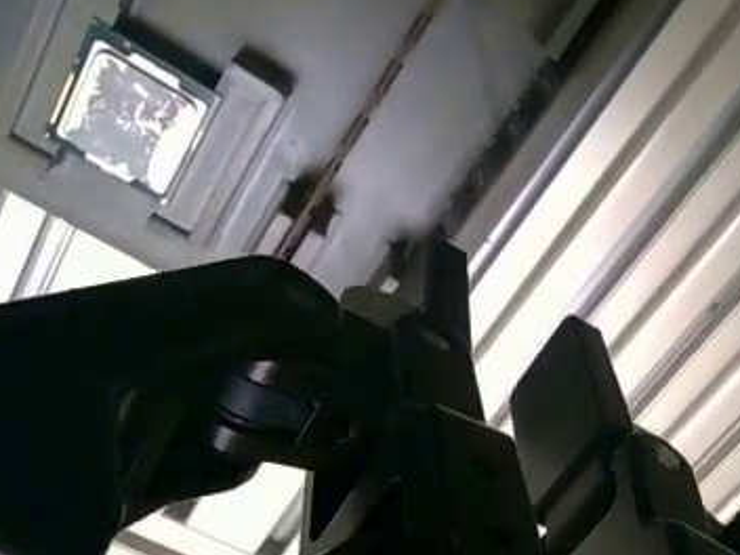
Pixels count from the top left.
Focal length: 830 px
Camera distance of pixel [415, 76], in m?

around 0.237 m

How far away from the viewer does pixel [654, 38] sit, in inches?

around 9.3 in

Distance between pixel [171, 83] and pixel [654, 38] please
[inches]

around 5.3 in

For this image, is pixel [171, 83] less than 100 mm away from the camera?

no

